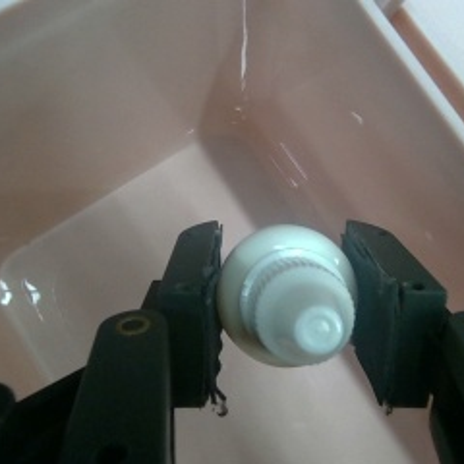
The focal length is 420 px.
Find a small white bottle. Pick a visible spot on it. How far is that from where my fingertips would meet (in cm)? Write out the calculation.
Where the fingertips would meet: at (279, 256), depth ≈ 11.2 cm
Small white bottle: at (285, 292), depth ≈ 7.4 cm
Forward = object depth − fingertip depth = 7.4 − 11.2 = -3.8 cm
Right of the fingertips ≈ -0.2 cm
Down from the fingertips ≈ 0.4 cm
Total distance = √(forward² + right² + down²) = √((-3.8)² + (-0.2)² + 0.4²) = 3.8 cm
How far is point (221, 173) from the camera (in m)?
0.214
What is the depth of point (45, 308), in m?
0.198
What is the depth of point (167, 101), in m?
0.165
